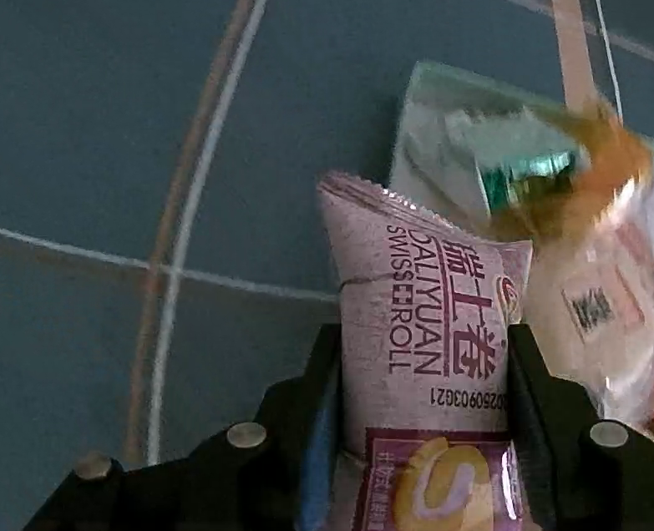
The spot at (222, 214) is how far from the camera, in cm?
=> 22.6 cm or so.
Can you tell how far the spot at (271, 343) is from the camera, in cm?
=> About 21.5 cm from the camera.
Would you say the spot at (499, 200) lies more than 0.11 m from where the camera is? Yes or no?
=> Yes
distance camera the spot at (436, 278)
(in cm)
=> I'd say 11.5 cm.
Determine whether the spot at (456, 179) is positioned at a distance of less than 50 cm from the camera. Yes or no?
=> Yes
